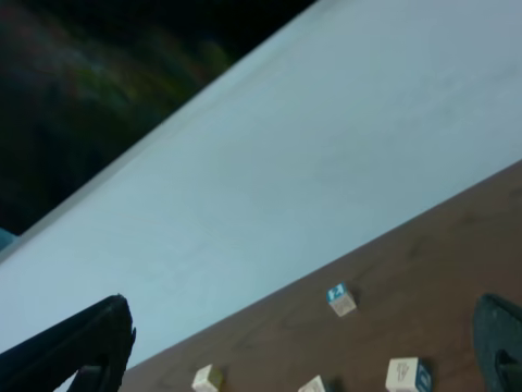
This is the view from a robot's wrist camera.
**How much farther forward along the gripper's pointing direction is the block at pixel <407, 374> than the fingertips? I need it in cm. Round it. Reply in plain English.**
Projected onto the approach axis, the distance from the fingertips to the block at pixel <407, 374> comes to 16 centimetres.

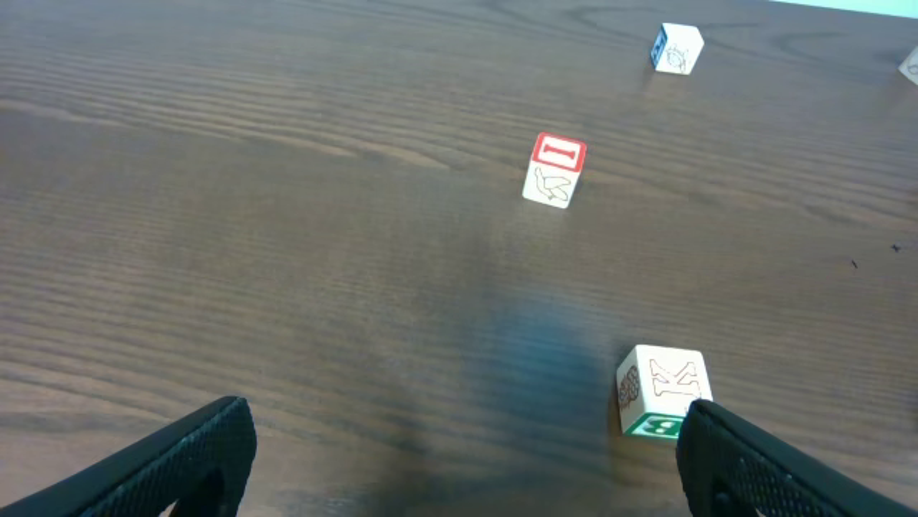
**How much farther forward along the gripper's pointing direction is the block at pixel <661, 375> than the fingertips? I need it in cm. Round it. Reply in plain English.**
Projected onto the approach axis, the distance from the fingertips to the block at pixel <661, 375> comes to 8 centimetres.

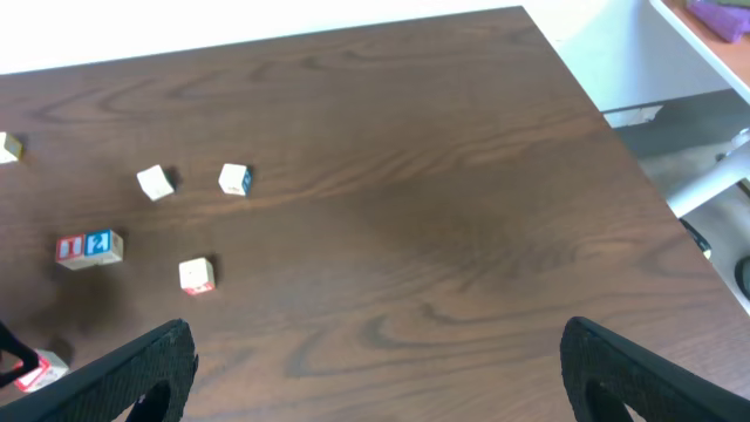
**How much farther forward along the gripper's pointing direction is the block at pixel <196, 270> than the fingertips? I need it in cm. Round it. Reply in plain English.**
Projected onto the approach axis, the distance from the fingertips to the block at pixel <196, 270> comes to 30 centimetres.

